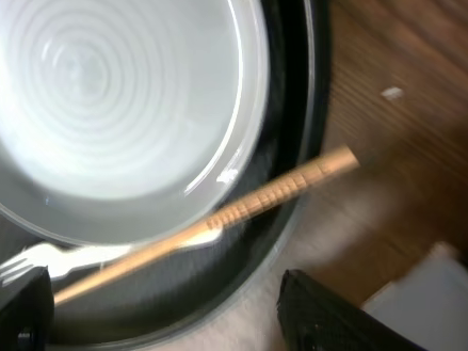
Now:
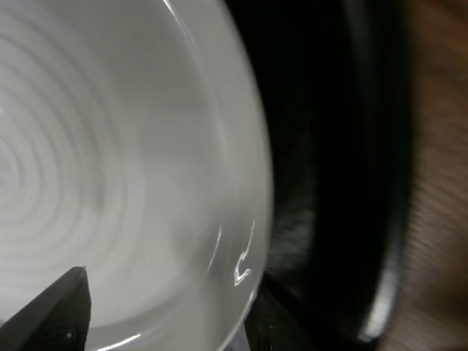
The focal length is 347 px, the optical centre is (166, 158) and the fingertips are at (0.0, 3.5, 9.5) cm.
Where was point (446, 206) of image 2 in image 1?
[357, 101]
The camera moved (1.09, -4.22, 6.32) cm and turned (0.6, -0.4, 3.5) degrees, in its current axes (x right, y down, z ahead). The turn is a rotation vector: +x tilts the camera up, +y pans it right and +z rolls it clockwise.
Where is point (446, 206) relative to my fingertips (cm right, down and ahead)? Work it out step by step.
In image 1: (357, 101)
Lens distortion: small
Corrected for the turn = (357, 101) rotated by (-0.6, 0.4, -3.5) degrees = (356, 93)
Shift in y = 93 - 206 = -113 px
Pixels from centre = 93 - 158 = -65 px
Depth = (focal length × move down - pixels from centre × move ahead) / shift = (347 × (-4.22) - (-65) × 6.32) / (-113) = (-1464.34 - (-410.8)) / (-113) = -1053.54 / (-113) = 9.3 cm
Right of the camera = (x - centre x) × depth / focal length = (446 - 166) × 9.3 / 347 = 7.5 cm
Down from the camera = (y - centre y) × depth / focal length = (206 - 158) × 9.3 / 347 = 1.3 cm
Offset = (right, down, depth) - fingertips = (7.5, 1.3, 9.3) - (0.0, 3.5, 9.5) = (7.5, -2.2, -0.2) cm
Between the fingers? no
